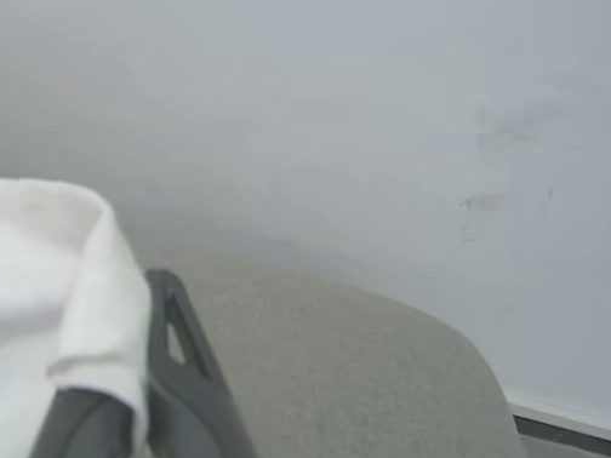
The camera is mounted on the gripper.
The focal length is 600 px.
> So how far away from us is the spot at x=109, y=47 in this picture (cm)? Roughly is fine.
56
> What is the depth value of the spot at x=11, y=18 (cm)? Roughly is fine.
53
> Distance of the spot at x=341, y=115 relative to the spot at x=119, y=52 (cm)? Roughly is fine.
23
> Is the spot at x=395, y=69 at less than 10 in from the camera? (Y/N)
N.
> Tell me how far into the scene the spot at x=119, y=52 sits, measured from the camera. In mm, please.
562
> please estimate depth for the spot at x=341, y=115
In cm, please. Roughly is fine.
62
